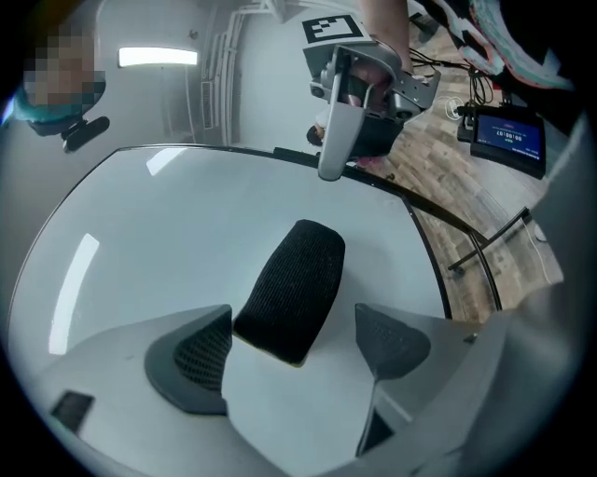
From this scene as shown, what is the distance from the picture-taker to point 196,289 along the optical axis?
10.7 cm

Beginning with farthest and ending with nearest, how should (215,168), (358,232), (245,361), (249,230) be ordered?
(215,168) > (358,232) > (249,230) > (245,361)

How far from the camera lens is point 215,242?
0.14 metres

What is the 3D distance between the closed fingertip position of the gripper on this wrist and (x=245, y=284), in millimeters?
58

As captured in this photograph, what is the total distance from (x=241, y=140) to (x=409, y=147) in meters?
3.10

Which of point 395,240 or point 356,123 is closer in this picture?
point 356,123

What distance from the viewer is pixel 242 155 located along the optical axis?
0.26 metres

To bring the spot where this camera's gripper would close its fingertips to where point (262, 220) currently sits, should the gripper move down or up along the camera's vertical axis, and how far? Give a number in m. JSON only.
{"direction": "up", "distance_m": 0.074}

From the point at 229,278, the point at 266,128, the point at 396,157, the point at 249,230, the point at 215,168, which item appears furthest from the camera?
the point at 266,128

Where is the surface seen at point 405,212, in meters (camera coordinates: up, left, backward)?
(0.052, -0.227, -0.253)

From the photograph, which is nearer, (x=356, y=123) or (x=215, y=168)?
(x=356, y=123)

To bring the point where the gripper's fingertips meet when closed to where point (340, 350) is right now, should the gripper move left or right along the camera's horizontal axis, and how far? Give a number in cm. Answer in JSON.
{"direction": "right", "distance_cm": 2.9}

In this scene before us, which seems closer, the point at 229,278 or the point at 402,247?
the point at 229,278

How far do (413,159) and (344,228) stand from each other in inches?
62.21

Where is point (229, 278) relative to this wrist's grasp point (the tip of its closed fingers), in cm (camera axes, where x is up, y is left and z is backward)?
(1.5, 7.1, -1.1)

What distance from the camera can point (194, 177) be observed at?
0.628ft

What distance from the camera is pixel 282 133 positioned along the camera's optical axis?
96.66 inches

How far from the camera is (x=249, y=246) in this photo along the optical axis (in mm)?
144

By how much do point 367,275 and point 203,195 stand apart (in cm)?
23.9

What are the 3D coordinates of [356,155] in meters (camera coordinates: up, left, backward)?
(0.095, -0.068, -0.142)

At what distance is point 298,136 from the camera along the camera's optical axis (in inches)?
97.14

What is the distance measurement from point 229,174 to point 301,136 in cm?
296.6

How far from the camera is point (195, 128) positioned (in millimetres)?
1972

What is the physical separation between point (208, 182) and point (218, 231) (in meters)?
0.10

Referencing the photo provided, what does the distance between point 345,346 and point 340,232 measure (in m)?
0.13

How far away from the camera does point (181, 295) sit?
0.328 ft

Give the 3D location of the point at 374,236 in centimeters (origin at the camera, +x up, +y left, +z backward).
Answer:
(0.2, -11.4, -19.4)
